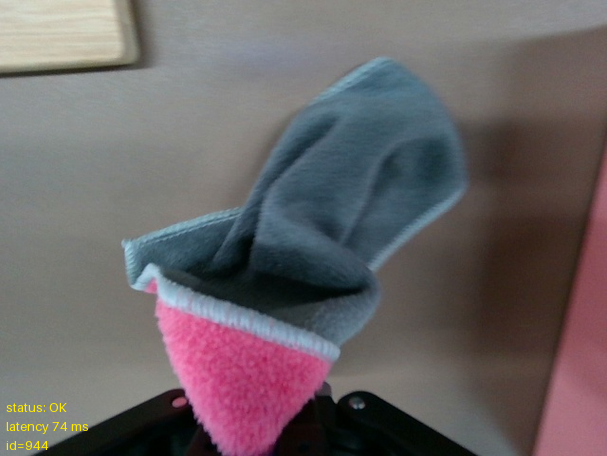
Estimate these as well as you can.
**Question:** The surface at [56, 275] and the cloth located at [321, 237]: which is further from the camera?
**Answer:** surface at [56, 275]

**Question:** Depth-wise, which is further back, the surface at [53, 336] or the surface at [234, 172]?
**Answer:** surface at [53, 336]

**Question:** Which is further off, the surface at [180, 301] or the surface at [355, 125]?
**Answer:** surface at [355, 125]

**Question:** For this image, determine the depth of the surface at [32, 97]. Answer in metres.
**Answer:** 0.177

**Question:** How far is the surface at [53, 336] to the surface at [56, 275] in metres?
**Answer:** 0.043

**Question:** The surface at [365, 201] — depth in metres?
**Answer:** 0.184

